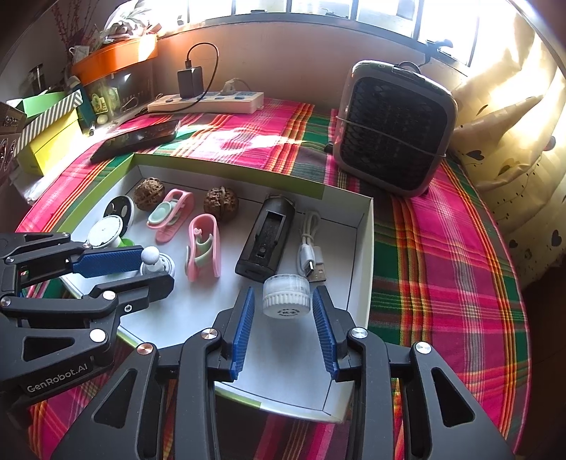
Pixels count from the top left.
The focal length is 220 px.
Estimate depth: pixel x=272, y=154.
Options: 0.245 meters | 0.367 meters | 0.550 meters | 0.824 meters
0.245 meters

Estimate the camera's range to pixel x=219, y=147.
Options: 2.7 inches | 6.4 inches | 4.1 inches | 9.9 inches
9.9 inches

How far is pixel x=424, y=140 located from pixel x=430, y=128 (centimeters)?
1.3 centimeters.

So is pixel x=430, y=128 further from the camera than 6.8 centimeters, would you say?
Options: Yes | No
Yes

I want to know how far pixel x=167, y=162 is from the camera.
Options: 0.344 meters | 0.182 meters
0.182 meters

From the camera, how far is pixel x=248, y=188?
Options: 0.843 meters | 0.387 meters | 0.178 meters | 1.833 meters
0.178 meters

